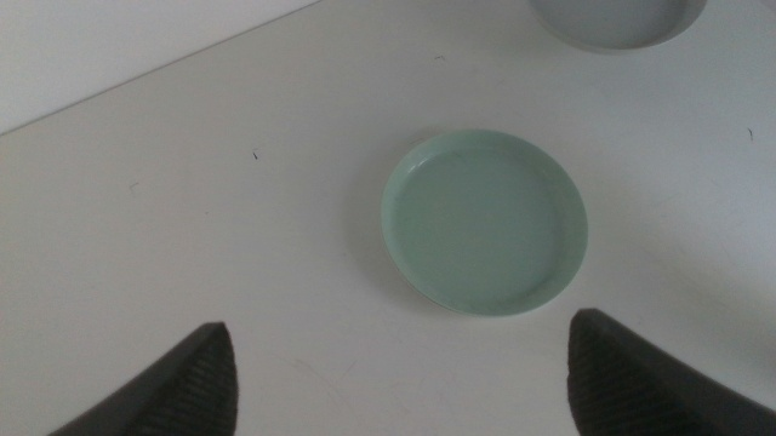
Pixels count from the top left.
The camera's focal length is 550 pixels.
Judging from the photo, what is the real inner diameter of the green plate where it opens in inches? 7.1 inches
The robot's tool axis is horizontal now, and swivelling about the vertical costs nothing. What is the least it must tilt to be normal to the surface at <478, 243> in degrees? 80 degrees
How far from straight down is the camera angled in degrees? 28 degrees
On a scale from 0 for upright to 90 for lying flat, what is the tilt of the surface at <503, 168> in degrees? 73 degrees
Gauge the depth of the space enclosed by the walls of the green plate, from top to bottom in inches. 0.9 inches
